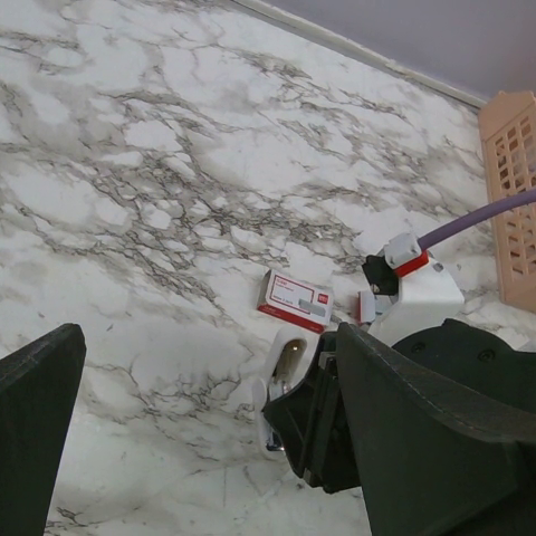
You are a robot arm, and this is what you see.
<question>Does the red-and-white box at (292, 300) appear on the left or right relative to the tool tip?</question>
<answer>Right</answer>
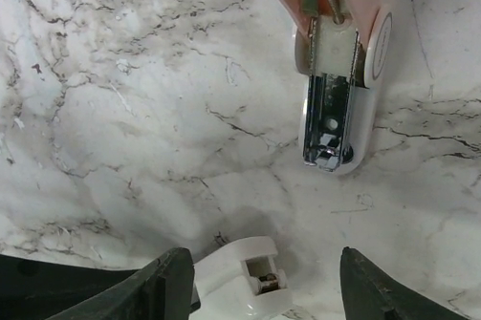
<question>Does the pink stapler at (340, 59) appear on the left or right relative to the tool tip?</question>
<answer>Right</answer>
